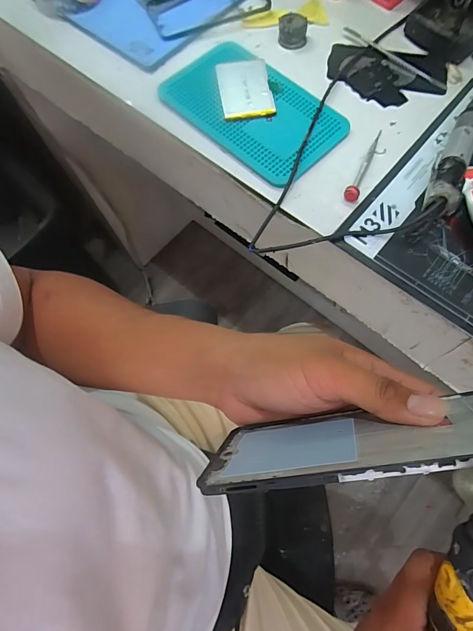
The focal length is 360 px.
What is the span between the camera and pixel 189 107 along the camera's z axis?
506 mm

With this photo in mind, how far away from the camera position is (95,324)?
30.3cm

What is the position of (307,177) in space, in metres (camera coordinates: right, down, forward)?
(0.089, -0.159, 0.448)

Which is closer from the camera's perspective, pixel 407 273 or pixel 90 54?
pixel 407 273

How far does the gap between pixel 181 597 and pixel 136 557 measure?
0.286 ft

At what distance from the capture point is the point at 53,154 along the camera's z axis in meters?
0.871

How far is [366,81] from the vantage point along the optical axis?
1.672 ft

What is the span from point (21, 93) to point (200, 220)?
57.1 centimetres

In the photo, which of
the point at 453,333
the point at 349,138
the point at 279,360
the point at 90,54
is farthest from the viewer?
the point at 90,54

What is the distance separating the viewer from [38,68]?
621 mm

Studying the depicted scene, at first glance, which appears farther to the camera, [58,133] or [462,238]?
[58,133]

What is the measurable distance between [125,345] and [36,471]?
0.119 meters

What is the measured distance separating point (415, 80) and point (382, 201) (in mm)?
211

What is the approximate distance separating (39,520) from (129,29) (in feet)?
1.988

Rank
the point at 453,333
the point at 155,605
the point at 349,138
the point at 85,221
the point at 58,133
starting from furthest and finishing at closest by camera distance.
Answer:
the point at 85,221 > the point at 58,133 > the point at 349,138 > the point at 453,333 > the point at 155,605

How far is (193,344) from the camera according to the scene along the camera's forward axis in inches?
9.84

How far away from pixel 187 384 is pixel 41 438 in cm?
9.4

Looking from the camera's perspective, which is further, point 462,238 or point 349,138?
point 349,138

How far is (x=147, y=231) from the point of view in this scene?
4.312 feet

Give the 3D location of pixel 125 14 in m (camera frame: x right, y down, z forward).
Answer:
(-0.141, -0.397, 0.575)

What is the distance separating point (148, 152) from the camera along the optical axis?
577 mm

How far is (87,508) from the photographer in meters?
0.201

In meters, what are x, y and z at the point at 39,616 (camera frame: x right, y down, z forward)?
(-0.088, 0.136, 0.155)
